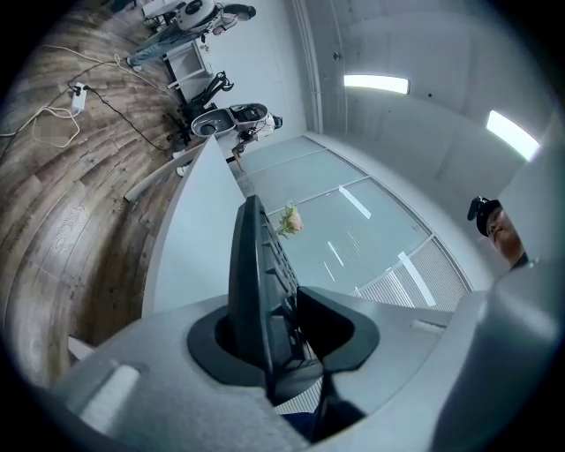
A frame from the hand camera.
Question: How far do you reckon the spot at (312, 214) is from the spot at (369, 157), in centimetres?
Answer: 168.4 cm

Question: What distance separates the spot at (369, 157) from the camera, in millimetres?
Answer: 1963 mm

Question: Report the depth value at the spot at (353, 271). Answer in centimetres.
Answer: 103.1 cm

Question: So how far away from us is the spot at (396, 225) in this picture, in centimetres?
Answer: 117.5 cm

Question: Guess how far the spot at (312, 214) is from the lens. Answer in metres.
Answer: 1.469 m

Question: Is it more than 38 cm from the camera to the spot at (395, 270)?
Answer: yes

